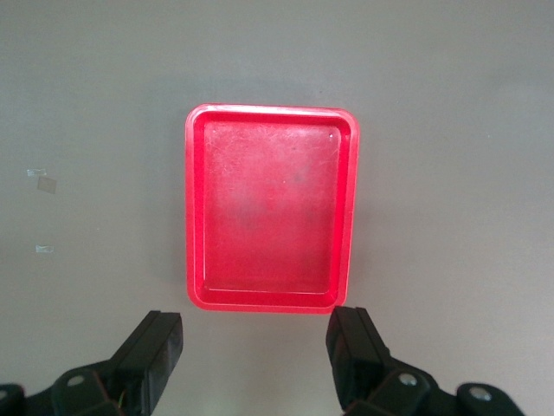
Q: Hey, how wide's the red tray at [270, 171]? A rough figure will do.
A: The true width of the red tray at [270, 171] is 262 millimeters.
